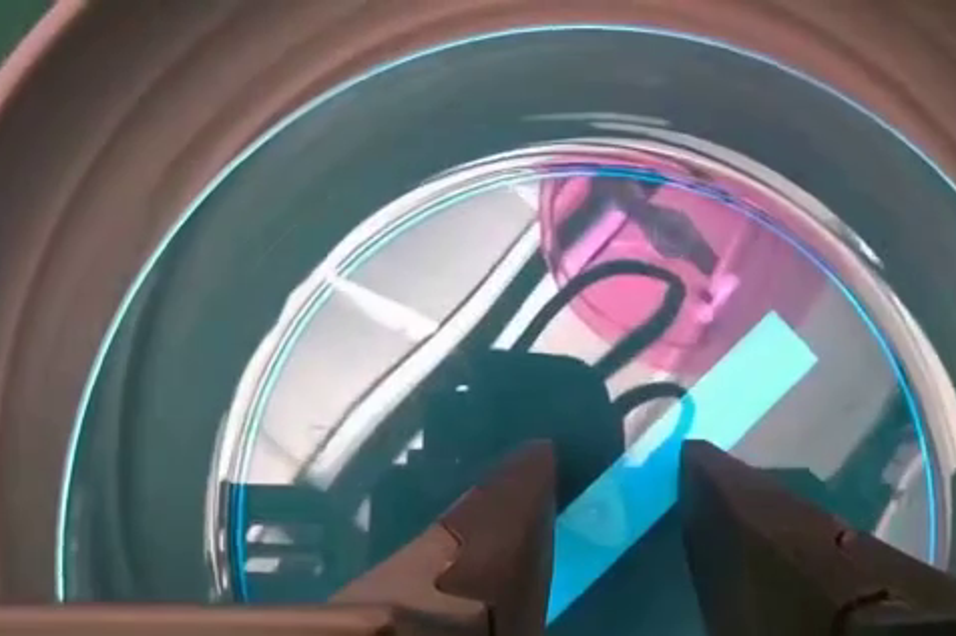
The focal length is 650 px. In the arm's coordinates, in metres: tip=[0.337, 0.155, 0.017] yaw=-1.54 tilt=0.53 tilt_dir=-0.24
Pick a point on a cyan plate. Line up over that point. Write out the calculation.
Cyan plate: at (312, 362)
Spot straight below the gripper: (611, 481)
Gap right in the picture ≈ -0.053 m
Gap up in the picture ≈ 0.022 m
Picture right, in the arm's axes = (cos(yaw), sin(yaw)) = (cos(-1.54), sin(-1.54)) = (0.031, -1.000)
Picture up, in the arm's axes = (-sin(yaw), cos(yaw)) = (1.000, 0.031)
Move = gap right × picture right + gap up × picture up = -0.053 × (0.031, -1.000) + 0.022 × (1.000, 0.031) = (0.020, 0.054) m
Target = tip + move = (0.337, 0.155) + (0.020, 0.054) = (0.357, 0.209) m
Distance to move = √(0.020² + 0.054²) = 0.058 m
Lined up before the move (within 0.02 m)? 0.058 ≥ 0.02, so no
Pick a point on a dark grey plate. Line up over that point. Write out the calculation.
Dark grey plate: at (31, 241)
Spot straight below the gripper: (611, 481)
Gap right in the picture ≈ -0.098 m
Gap up in the picture ≈ 0.040 m
Picture right, in the arm's axes = (cos(yaw), sin(yaw)) = (cos(-1.54), sin(-1.54)) = (0.031, -1.000)
Picture up, in the arm's axes = (-sin(yaw), cos(yaw)) = (1.000, 0.031)
Move = gap right × picture right + gap up × picture up = -0.098 × (0.031, -1.000) + 0.040 × (1.000, 0.031) = (0.037, 0.099) m
Target = tip + move = (0.337, 0.155) + (0.037, 0.099) = (0.374, 0.254) m
Distance to move = √(0.037² + 0.099²) = 0.106 m
Lined up before the move (within 0.02 m)? 0.106 ≥ 0.02, so no
